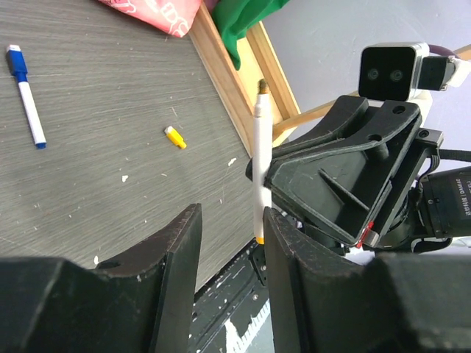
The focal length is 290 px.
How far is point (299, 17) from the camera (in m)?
0.73
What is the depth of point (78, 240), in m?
0.31
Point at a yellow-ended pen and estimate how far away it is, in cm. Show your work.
Location: (172, 134)
Edges: (166, 128), (185, 147)
Span in pixels = √((185 - 166)² + (147 - 128)²) = 27 px
Physical span ≈ 4.2 cm
Depth = focal length · physical span / span in pixels = 290 · 4.2 / 27 = 45.1 cm
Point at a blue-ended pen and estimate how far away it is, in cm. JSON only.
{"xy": [17, 64], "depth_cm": 29.4}
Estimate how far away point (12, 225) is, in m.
0.27
